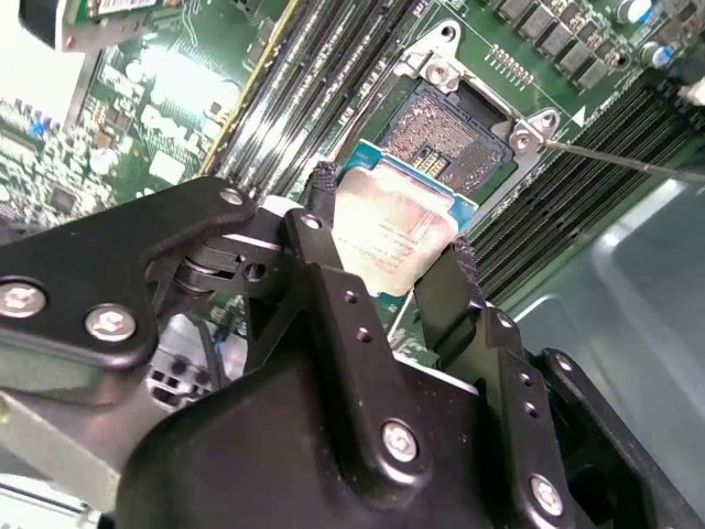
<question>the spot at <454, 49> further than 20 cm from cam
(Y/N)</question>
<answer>N</answer>
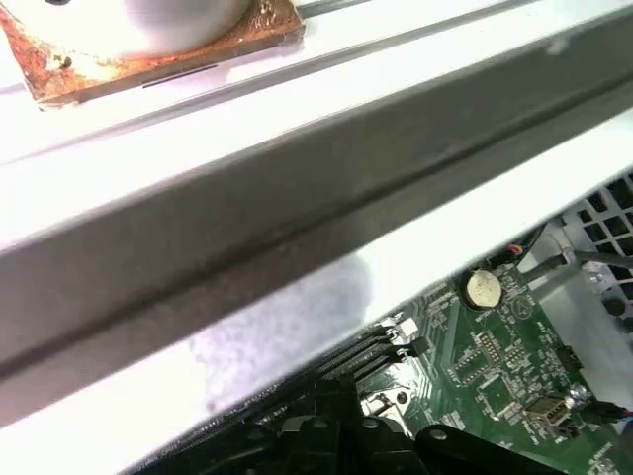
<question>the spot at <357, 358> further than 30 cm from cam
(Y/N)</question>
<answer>N</answer>
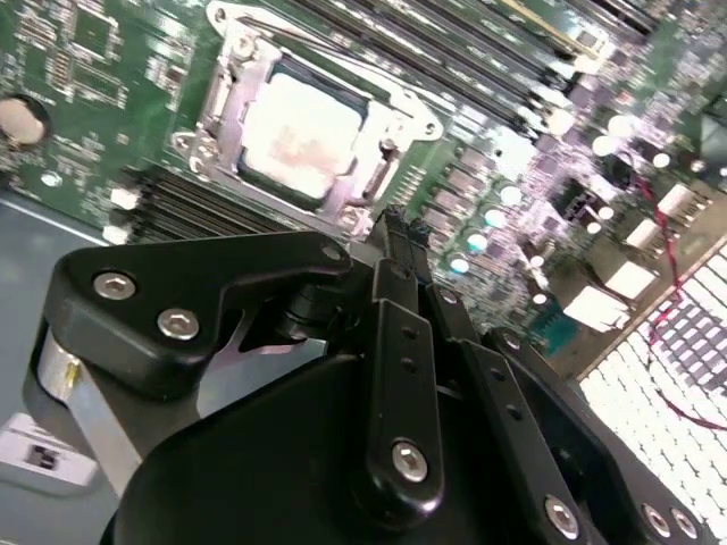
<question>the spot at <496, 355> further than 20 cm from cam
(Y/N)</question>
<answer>N</answer>
